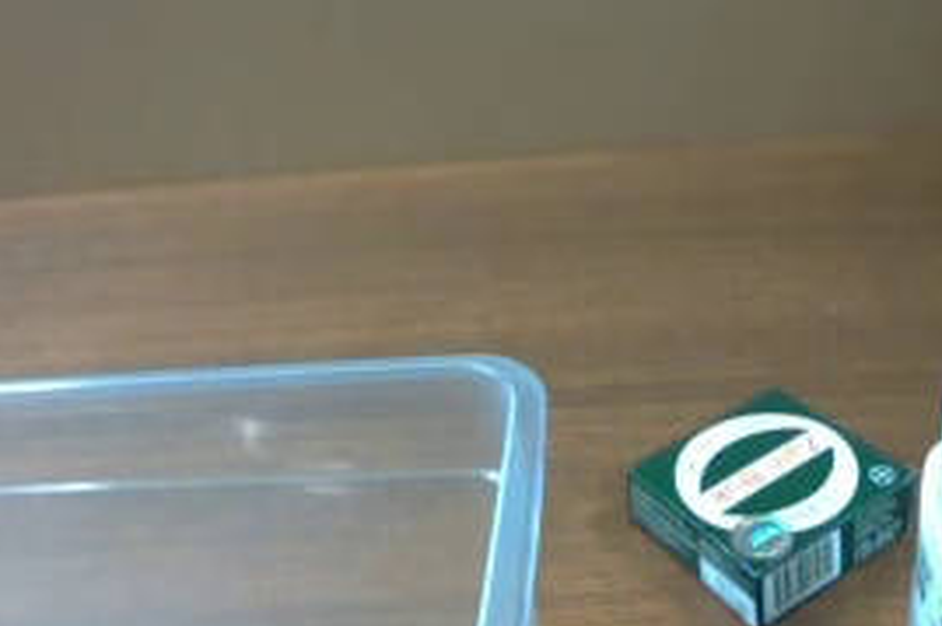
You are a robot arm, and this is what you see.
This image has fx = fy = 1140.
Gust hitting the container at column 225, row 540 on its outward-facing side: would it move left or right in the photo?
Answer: right
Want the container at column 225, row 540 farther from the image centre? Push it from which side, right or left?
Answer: right
